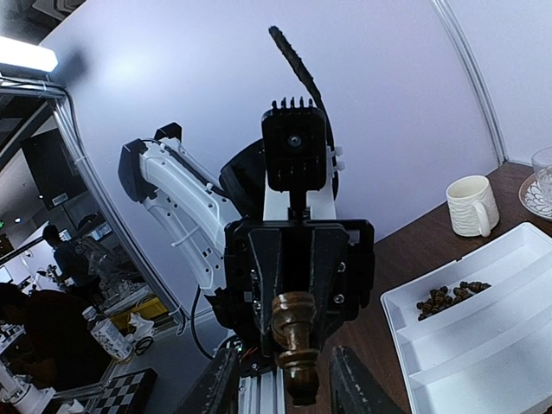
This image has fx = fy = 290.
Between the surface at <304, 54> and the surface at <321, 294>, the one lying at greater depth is the surface at <304, 54>.
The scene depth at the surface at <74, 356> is 1103 millimetres.
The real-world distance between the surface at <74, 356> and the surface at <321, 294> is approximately 1587 millimetres.
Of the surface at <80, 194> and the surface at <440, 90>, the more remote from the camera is the surface at <80, 194>.
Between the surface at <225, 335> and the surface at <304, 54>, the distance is 660 millimetres.
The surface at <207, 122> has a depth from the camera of 639 millimetres.
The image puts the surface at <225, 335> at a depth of 606 millimetres.
